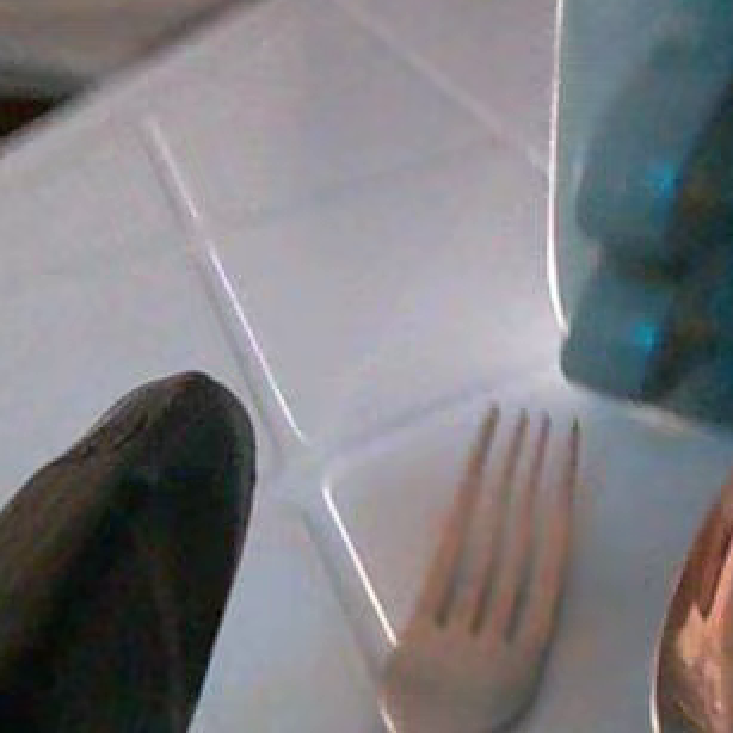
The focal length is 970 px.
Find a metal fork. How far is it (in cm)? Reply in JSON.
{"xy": [469, 662], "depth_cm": 14.2}
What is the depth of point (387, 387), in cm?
19.6
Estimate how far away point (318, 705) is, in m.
0.139
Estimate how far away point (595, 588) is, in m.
0.153
